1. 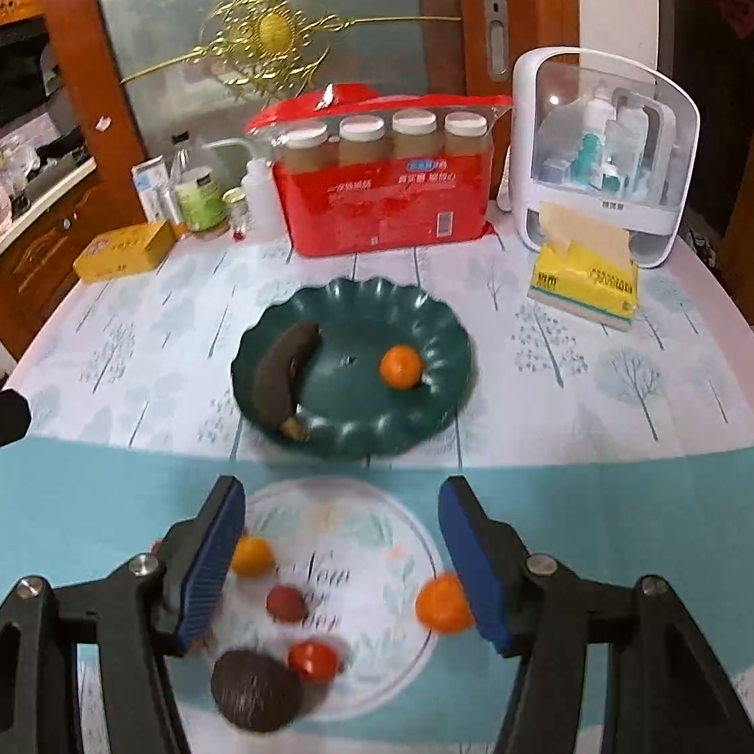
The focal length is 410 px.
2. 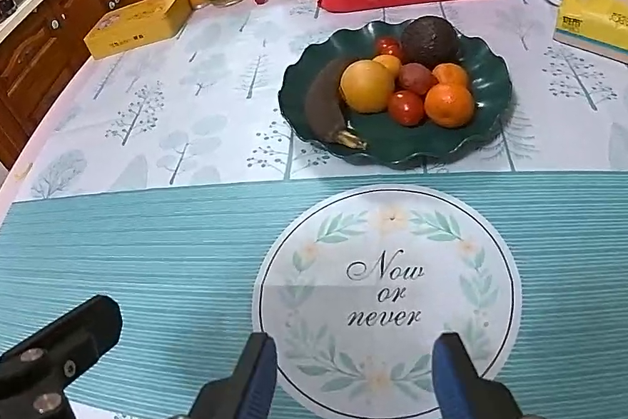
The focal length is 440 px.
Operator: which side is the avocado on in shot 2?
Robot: right
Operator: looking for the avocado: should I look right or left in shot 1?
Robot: left
